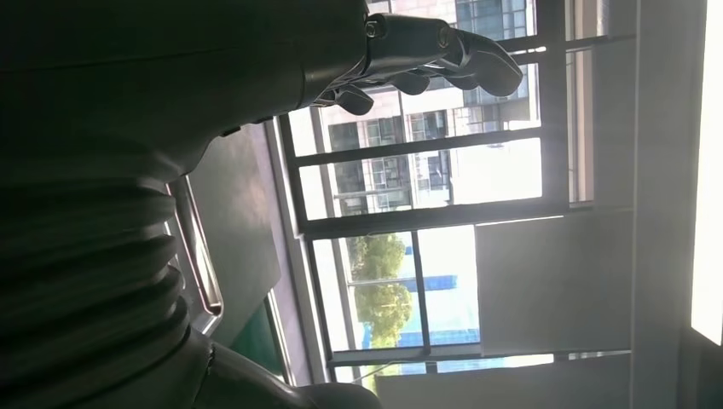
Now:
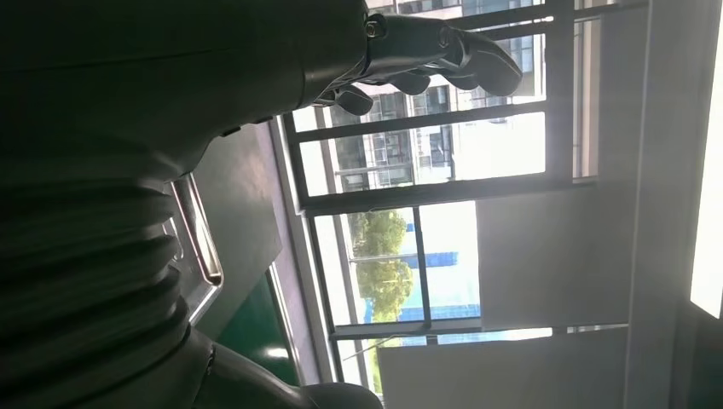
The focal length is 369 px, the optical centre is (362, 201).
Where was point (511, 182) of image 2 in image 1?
[508, 206]
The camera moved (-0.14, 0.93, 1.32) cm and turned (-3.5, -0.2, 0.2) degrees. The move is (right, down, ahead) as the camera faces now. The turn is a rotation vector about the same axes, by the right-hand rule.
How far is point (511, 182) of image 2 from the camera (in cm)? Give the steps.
Same point in image 1: (508, 206)
Lens distortion: small
Without the rotation = (508, 206) rotated by (3.5, 0.2, -0.2) degrees = (510, 183)
Shift in x = 510 − 511 = -1 px, too small to triangulate
Estimated depth ≈ 255.7 cm
